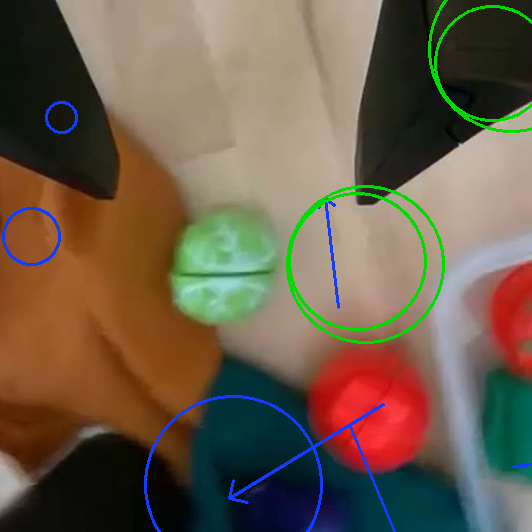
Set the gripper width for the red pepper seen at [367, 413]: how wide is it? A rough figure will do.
approximately 0.05 meters

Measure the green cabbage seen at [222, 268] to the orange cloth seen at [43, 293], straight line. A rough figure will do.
approximately 0.10 meters

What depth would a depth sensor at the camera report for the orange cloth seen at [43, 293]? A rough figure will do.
approximately 0.23 meters

